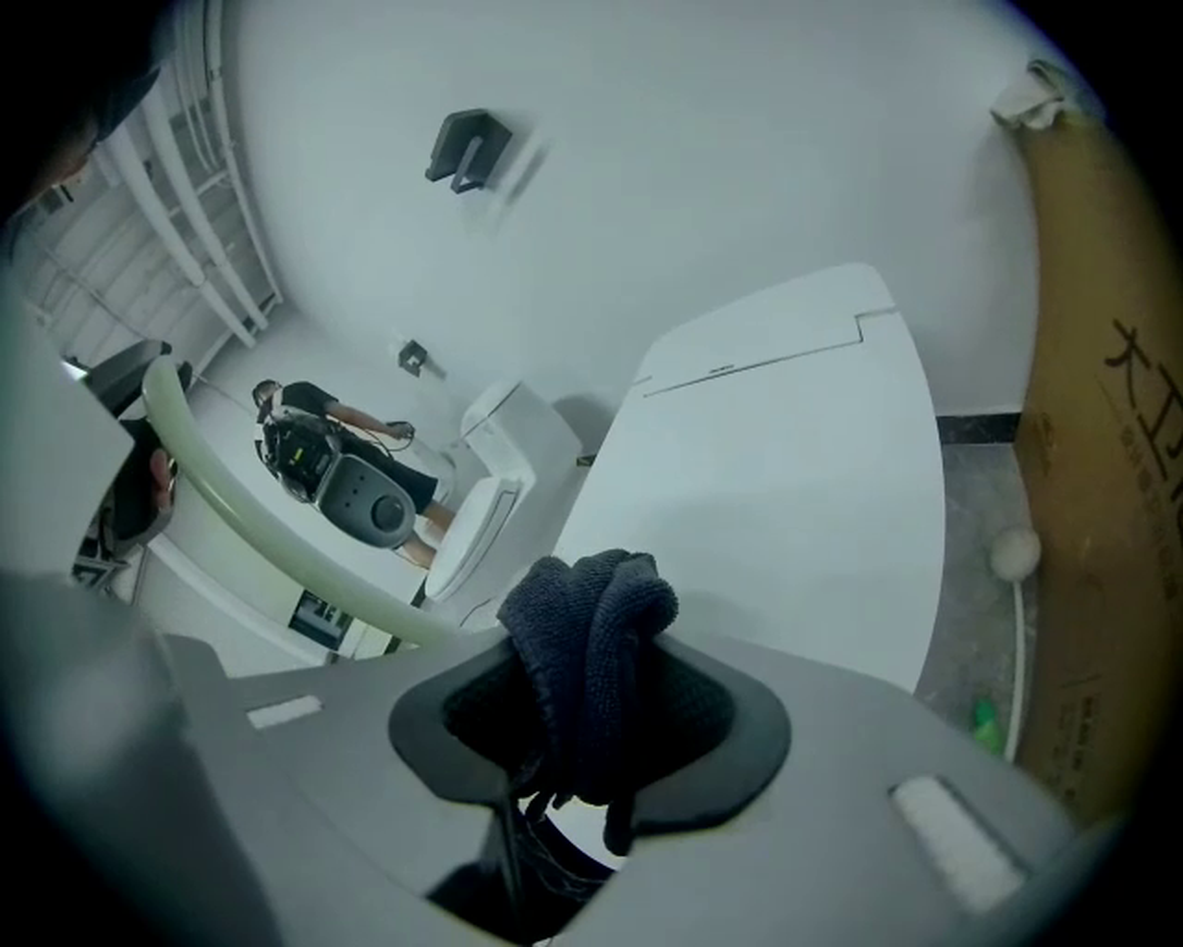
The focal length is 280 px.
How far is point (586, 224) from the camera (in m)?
0.464
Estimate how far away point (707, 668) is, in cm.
6.4
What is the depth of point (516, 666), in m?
0.075
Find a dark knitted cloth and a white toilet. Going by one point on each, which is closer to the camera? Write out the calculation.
Dark knitted cloth: pixel (581, 622), depth ≈ 8.3 cm
White toilet: pixel (527, 448), depth ≈ 82.7 cm
Depths: 8.3 < 82.7
Closer to the camera: dark knitted cloth
